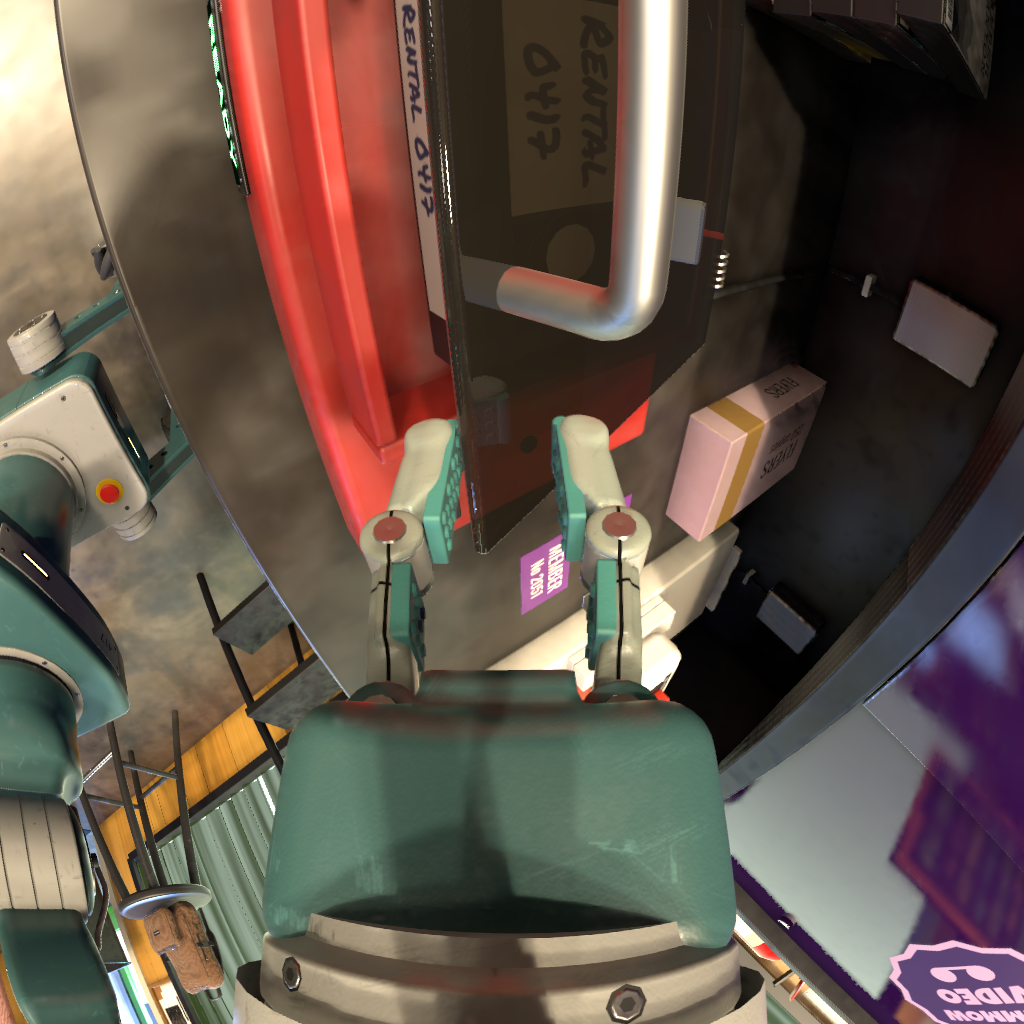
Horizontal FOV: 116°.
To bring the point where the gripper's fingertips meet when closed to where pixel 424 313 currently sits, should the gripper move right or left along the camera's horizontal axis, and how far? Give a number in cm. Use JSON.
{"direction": "left", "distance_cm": 3.1}

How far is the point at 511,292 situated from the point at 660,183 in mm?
38

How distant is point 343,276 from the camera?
121mm

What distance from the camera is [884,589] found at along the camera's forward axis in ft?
1.346

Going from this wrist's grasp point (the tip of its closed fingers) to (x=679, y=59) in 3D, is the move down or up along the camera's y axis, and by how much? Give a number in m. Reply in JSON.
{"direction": "up", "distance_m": 0.053}

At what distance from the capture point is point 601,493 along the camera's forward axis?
0.102 meters

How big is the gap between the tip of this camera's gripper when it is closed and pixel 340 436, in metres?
0.095

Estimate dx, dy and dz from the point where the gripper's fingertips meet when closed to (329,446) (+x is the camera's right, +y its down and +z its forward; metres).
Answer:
(-0.071, -0.016, 0.070)

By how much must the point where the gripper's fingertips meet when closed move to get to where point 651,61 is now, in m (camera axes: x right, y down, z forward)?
(0.020, -0.052, -0.072)

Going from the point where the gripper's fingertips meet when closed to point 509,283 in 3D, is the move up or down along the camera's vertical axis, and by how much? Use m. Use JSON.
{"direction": "up", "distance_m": 0.035}

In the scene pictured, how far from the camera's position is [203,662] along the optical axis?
1.513 metres

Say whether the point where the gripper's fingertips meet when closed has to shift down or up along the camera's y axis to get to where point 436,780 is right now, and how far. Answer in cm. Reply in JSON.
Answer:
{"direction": "down", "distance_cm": 4.1}

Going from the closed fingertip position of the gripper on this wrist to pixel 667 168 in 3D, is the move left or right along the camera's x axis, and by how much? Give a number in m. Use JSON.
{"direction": "right", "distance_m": 0.024}

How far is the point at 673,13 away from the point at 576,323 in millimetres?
57

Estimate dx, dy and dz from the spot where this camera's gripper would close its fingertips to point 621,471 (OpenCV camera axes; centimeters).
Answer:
(9.3, -2.4, 29.5)

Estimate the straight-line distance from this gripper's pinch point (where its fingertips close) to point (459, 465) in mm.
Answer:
13

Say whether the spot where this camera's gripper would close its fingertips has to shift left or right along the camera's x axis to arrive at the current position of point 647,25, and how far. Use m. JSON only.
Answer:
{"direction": "right", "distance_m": 0.020}

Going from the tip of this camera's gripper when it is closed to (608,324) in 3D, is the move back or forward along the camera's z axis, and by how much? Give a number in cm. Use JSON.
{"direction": "back", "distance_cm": 3.7}

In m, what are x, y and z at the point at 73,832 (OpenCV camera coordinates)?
(-0.346, 0.253, 0.233)
